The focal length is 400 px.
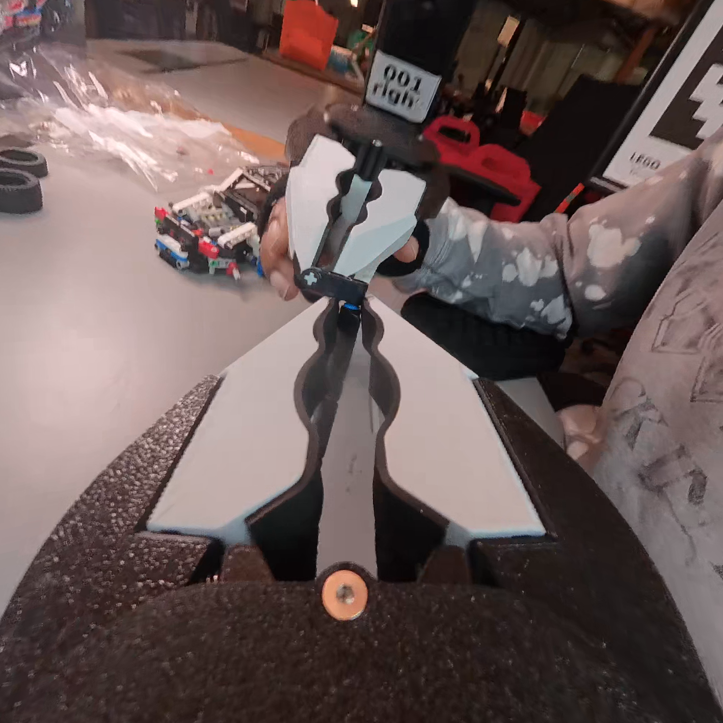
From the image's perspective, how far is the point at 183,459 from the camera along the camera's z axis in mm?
75

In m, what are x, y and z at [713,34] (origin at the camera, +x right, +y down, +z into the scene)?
(0.462, -0.432, 0.512)

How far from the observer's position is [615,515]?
69 mm

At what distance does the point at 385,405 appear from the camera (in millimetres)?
106

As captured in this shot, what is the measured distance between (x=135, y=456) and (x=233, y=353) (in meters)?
0.224

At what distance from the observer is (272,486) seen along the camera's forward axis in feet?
0.232

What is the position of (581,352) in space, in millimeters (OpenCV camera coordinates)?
(1037, -51, 1909)

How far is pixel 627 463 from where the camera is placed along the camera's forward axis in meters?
0.266

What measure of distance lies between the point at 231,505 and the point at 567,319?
1.314ft

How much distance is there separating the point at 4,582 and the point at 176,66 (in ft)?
3.499

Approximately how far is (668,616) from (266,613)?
0.177 feet

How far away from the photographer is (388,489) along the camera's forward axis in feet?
0.236

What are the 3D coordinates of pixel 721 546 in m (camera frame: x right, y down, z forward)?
(0.184, 0.094, 0.214)

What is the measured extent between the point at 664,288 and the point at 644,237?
0.202 ft

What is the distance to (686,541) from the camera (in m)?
0.226

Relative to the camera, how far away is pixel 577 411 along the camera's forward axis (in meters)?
0.369

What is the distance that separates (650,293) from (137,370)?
414 millimetres

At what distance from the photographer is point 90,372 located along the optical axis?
0.237 m
